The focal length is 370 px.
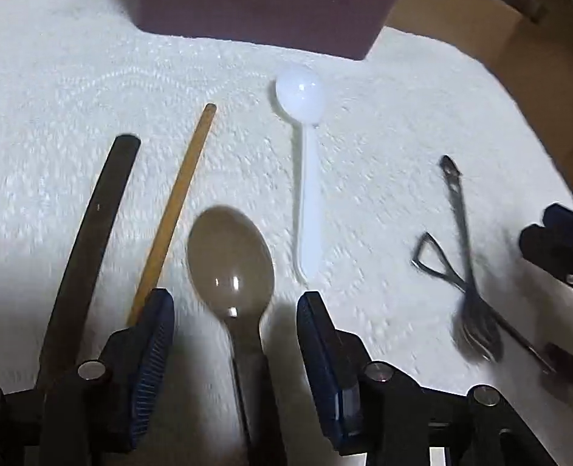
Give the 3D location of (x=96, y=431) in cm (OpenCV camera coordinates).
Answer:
(-3.6, 4.1, 6.1)

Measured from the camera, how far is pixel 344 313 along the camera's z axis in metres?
0.147

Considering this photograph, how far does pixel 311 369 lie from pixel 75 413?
0.198 ft

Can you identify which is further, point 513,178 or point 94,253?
point 513,178

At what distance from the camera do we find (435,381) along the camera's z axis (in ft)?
0.474

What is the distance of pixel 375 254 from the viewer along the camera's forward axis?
6.63 inches

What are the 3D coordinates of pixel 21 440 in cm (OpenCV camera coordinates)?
(-5.7, 4.9, 5.9)

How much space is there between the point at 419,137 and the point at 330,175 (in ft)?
0.291

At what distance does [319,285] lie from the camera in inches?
5.91

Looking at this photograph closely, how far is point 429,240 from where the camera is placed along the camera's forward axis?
18.5 cm

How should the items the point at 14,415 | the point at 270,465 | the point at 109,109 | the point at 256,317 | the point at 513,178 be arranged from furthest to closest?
the point at 513,178, the point at 109,109, the point at 256,317, the point at 270,465, the point at 14,415

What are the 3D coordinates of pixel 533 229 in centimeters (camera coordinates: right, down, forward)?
(12.7, 0.1, 16.2)

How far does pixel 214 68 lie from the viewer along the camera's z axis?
20.1 centimetres

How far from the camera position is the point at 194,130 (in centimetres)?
17.0

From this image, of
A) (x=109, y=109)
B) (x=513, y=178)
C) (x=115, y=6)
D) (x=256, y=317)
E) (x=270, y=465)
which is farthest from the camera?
(x=513, y=178)

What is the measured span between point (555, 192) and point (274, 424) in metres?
0.306

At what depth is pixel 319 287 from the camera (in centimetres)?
14.9

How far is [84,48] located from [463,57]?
1.225ft

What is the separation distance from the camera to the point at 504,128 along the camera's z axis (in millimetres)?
293

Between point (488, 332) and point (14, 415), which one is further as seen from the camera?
point (488, 332)

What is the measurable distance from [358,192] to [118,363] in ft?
0.461

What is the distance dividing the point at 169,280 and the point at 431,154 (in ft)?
0.591

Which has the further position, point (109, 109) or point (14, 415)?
point (109, 109)
